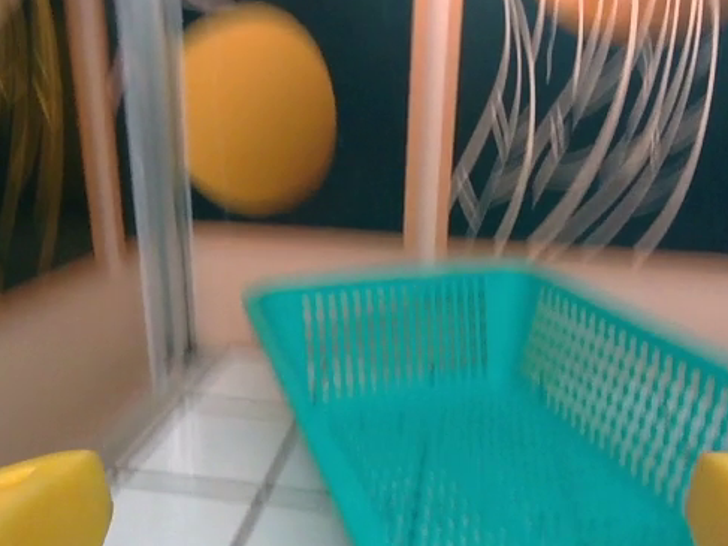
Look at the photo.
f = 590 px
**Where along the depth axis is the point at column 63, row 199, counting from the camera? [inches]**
18.4 inches.

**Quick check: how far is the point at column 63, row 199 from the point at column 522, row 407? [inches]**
15.9 inches.

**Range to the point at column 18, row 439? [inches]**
16.4 inches.

